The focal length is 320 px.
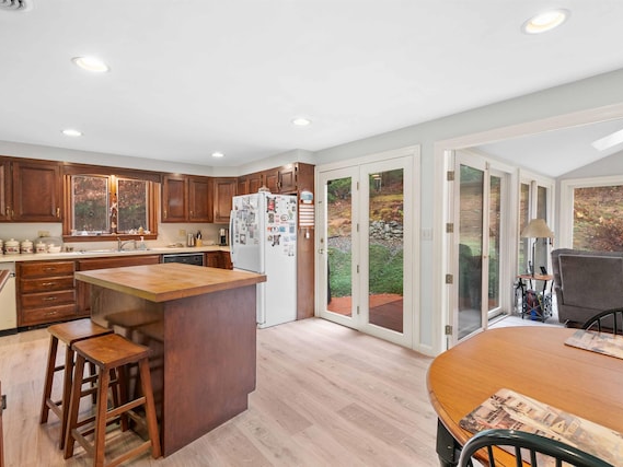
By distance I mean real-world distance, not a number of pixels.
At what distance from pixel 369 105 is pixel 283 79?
0.84 m

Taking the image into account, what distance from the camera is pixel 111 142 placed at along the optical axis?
4.01m

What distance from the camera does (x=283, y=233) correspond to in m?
4.18

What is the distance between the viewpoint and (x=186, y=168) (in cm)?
537

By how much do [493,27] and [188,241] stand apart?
202 inches

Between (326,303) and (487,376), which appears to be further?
(326,303)

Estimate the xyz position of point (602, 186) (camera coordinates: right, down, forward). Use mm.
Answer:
(5193, -840, 5739)

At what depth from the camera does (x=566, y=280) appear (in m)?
3.71

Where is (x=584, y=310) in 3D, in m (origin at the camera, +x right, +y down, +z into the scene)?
(3.08, 0.87, 3.64)

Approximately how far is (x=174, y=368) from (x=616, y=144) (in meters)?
6.80

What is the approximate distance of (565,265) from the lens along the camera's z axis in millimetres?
3659

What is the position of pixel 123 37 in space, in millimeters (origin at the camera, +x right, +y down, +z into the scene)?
(-1017, -1059, 1752)

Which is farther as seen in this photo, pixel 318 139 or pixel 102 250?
pixel 102 250

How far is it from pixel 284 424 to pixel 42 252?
4.07 m

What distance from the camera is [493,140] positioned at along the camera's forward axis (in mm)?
2691

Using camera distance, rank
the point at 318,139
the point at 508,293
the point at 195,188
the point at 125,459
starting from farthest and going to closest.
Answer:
the point at 195,188 > the point at 508,293 > the point at 318,139 > the point at 125,459

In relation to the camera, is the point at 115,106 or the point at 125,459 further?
the point at 115,106

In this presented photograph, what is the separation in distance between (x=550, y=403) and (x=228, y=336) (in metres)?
1.72

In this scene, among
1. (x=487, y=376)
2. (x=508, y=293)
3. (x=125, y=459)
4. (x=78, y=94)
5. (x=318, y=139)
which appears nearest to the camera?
(x=487, y=376)

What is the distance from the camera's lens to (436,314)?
3.11 metres

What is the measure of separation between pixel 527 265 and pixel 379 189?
309 cm

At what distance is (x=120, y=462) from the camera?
1.65 m

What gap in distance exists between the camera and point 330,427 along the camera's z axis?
6.84 feet
